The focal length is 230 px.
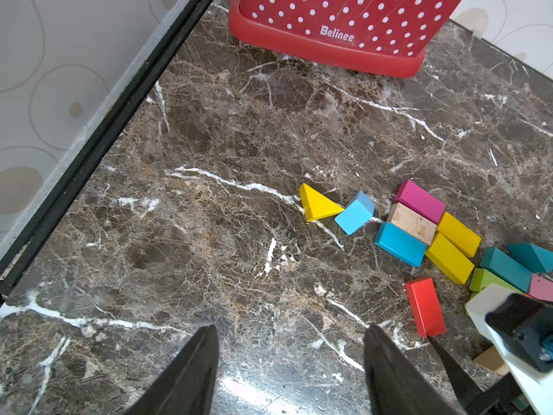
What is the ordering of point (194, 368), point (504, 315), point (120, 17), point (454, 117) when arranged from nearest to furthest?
point (194, 368), point (504, 315), point (120, 17), point (454, 117)

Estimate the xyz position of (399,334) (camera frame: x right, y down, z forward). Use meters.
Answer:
(0.152, 0.147, 0.278)

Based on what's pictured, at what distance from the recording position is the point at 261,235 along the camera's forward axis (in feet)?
0.934

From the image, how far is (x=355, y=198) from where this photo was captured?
0.282 m

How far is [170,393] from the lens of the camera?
6.4cm

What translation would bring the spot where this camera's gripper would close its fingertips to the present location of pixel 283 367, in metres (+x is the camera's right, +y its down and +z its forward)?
(0.003, 0.118, 0.165)

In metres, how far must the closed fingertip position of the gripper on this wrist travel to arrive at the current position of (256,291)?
0.184

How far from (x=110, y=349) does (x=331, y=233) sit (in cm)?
27.0

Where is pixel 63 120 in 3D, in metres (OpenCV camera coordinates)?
(-0.264, -0.102, 0.302)

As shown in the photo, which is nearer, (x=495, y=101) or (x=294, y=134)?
(x=294, y=134)

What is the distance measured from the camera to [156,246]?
27.3 centimetres

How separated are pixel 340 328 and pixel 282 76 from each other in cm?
32.1

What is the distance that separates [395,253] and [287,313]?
5.96 inches

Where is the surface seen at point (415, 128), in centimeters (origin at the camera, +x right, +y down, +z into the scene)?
(20.8, -11.0, 33.4)

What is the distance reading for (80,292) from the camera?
0.847ft

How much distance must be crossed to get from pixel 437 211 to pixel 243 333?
0.935 feet

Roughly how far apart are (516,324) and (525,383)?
5.4 cm

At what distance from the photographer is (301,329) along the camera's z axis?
269mm

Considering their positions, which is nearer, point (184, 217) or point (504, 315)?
point (504, 315)

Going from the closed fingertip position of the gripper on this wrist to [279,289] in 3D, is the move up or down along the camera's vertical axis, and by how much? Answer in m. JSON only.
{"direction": "down", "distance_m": 0.040}

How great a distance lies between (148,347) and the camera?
0.254m

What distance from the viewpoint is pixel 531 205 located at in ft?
1.079

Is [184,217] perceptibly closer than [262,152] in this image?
Yes

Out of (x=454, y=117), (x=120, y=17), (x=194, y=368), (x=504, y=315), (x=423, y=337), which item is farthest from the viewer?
(x=454, y=117)

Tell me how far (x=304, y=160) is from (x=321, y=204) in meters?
0.069

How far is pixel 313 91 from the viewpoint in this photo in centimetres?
32.9

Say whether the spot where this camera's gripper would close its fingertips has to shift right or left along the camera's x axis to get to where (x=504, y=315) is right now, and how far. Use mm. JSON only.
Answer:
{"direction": "right", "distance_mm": 152}
